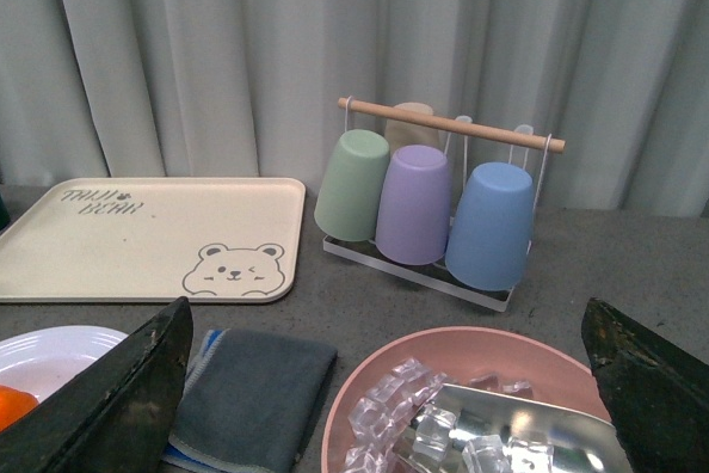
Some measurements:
1. How far away is the pink bowl located at (466, 352) from the hand's fingertips in m?
0.279
